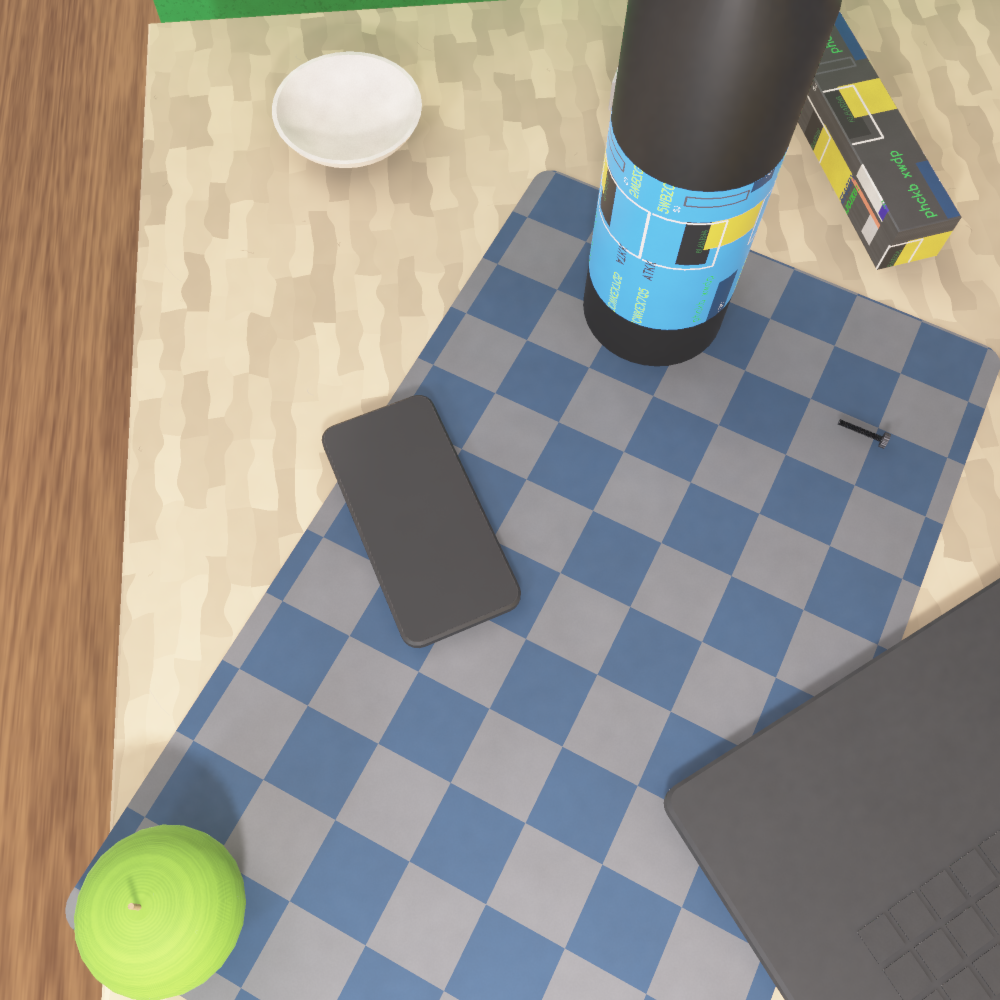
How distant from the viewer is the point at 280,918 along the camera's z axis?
484 mm

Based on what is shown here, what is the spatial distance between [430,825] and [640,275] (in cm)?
30.7

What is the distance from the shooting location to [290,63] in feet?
2.341

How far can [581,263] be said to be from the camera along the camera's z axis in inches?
25.36

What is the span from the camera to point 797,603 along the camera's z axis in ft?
1.812

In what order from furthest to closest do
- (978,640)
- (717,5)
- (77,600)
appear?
(77,600), (978,640), (717,5)

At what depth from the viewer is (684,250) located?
20.14 inches

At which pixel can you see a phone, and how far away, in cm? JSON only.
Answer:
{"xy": [420, 521], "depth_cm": 56.0}

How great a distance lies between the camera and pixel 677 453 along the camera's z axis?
23.19 inches

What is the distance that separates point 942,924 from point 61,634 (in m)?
1.165

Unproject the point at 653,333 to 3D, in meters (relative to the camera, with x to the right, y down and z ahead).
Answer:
(0.089, -0.097, 0.582)

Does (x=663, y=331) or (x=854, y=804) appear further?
(x=663, y=331)

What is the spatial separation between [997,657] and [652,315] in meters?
0.260

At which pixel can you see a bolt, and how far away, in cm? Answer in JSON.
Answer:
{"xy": [867, 433], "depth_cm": 59.0}

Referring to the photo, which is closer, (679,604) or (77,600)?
(679,604)

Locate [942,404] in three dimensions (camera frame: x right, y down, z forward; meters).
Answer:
(0.267, -0.058, 0.605)

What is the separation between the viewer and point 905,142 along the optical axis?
0.639 metres

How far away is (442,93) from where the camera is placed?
0.704 meters

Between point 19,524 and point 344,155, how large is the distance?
95.1 cm
